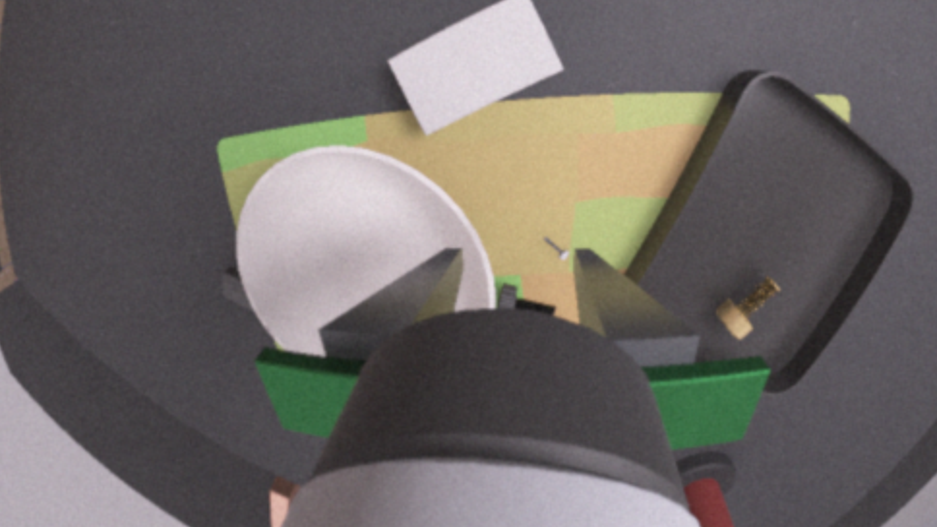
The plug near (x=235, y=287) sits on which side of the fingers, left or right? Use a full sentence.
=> Relative to my fingers, the plug near (x=235, y=287) is on my left.
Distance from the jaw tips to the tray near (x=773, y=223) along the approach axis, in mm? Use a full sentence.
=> The forward offset of the tray near (x=773, y=223) from the gripper's fingertips along the gripper's pointing direction is 126 millimeters.
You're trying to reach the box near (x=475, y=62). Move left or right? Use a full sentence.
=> The lateral correction needed for the box near (x=475, y=62) is to the left.
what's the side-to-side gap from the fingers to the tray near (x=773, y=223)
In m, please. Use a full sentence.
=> For the fingers to line up with the tray near (x=773, y=223), the hand should shift 0.181 meters right.
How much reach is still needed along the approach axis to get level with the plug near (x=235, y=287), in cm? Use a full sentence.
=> The plug near (x=235, y=287) lies ahead of the gripper tips, along the gripper axis, by 11.3 centimeters.
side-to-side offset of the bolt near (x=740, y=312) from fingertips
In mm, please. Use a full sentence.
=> The left/right displacement of the bolt near (x=740, y=312) relative to the tool tip is 156 millimeters right.
